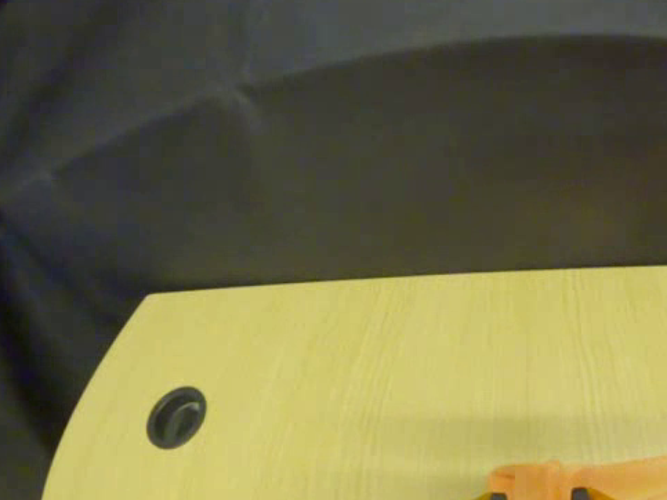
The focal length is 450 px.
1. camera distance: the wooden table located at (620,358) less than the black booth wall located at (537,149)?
Yes
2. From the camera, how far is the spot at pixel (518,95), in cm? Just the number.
25.5
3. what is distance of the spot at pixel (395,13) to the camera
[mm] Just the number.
259
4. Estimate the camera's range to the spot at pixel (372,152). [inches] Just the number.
12.4
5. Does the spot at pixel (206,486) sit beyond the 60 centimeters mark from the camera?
No
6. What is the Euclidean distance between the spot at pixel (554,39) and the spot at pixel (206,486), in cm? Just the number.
38.2
